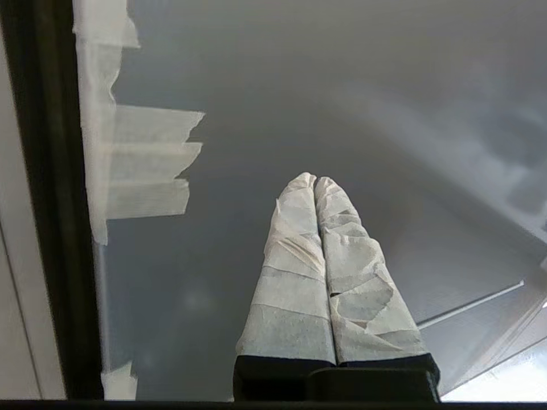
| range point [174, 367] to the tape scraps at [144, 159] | 7 inches |
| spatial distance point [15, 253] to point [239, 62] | 8 inches |
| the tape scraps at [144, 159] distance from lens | 7 inches |
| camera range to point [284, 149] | 8 inches |
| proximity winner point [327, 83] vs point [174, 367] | Point [327, 83] |
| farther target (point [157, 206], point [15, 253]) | Point [15, 253] |
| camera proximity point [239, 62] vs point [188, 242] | Point [239, 62] |
